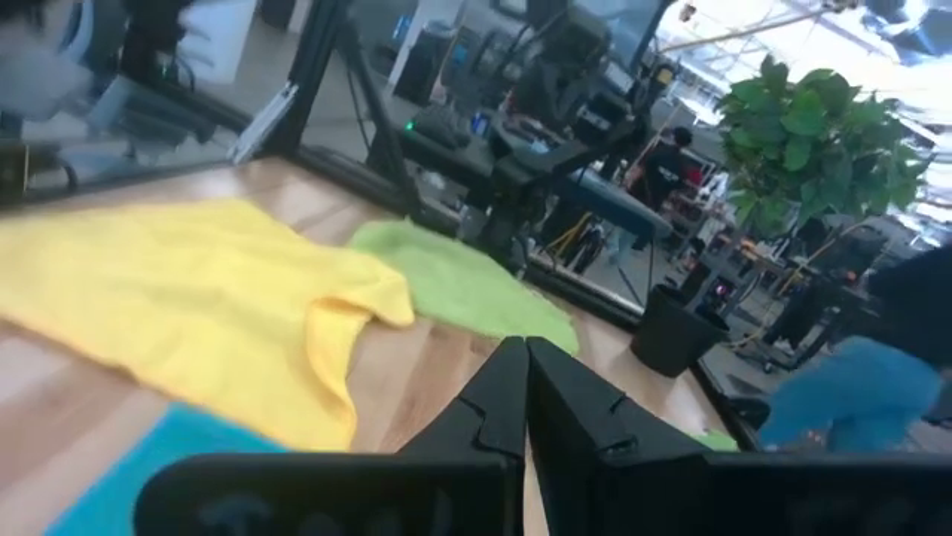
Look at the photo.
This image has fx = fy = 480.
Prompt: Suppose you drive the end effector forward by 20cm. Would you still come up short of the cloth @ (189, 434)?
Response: No

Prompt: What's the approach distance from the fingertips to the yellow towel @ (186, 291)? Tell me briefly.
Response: 23.0cm along the approach axis.

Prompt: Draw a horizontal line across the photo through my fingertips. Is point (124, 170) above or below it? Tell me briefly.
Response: In the photo, point (124, 170) is above the fingertips.

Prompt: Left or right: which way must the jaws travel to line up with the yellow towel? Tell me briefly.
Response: Going by the photo, left.

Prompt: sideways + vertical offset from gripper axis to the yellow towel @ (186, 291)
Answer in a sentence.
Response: The gripper should go 22.9cm to the left and 8.3cm down.

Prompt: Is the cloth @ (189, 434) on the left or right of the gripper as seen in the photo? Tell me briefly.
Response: The cloth @ (189, 434)? left.

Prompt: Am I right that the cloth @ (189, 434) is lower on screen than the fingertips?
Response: Yes.

